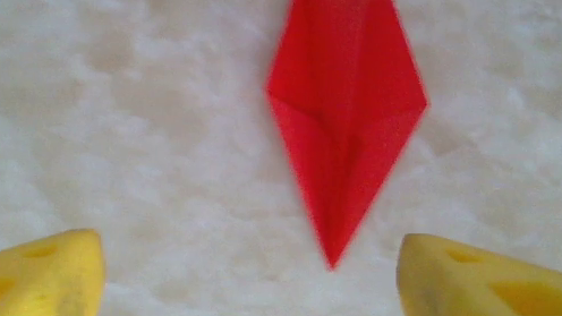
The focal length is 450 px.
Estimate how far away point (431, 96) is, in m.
0.337
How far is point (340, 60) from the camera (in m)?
0.304
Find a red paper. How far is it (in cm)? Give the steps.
Position in the image: (347, 96)
Endpoints: (282, 138), (423, 88)
Apparent span = sqrt((423 - 282)^2 + (138 - 88)^2) = 150 px
Real span: about 10.8 cm
Distance from the camera = focal length * real span / apparent span = 450 * 10.8 / 150 = 32.4 cm
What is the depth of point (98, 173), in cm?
32.2
